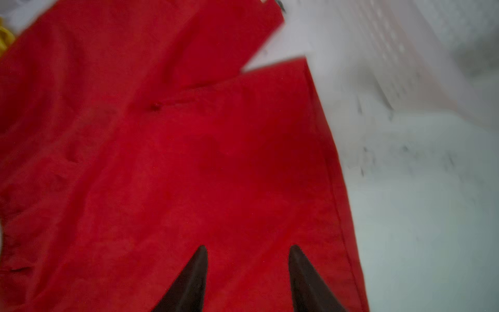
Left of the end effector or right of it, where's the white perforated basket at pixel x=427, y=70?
right
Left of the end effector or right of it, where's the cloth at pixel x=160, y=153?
left
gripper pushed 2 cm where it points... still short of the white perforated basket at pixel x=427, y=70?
yep
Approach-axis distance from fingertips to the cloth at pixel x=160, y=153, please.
13.4 cm
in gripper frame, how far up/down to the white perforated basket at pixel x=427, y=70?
up by 8.2 cm
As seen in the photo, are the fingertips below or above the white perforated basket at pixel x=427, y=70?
below
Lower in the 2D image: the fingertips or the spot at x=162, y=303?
the spot at x=162, y=303
